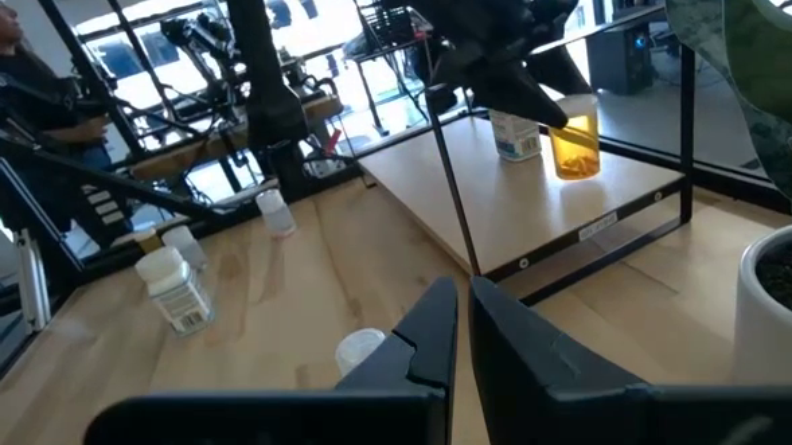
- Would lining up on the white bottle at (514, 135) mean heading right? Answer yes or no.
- Yes
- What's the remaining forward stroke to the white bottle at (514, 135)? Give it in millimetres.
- 351 mm
